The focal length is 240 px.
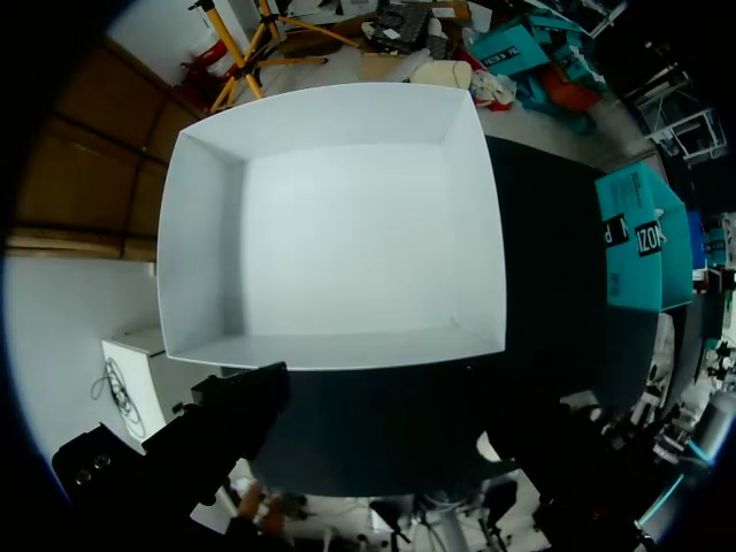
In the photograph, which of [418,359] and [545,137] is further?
[545,137]

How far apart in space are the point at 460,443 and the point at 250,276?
457 millimetres

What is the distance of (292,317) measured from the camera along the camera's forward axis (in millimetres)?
341

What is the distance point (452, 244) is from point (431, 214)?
5.4 cm

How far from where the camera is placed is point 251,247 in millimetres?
338

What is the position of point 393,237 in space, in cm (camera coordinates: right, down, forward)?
(2.2, -6.8, 34.3)

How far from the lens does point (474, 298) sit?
0.276 m

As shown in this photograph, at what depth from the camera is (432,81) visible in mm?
336

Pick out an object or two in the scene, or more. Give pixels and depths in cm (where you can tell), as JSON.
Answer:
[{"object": "teal shoebox", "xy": [644, 243]}, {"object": "white box", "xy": [335, 230], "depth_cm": 34.0}]

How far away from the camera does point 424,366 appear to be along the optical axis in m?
0.347

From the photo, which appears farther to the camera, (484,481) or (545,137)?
(545,137)

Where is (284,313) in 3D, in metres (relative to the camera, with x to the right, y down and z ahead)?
(-0.140, 0.042, 0.341)

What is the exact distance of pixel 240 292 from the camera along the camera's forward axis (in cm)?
33.9

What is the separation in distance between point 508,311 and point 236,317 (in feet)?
1.435

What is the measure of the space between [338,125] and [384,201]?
5.20 inches

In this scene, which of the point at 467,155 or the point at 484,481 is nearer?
the point at 467,155

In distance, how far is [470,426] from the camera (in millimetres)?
353

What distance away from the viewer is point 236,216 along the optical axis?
1.102 ft
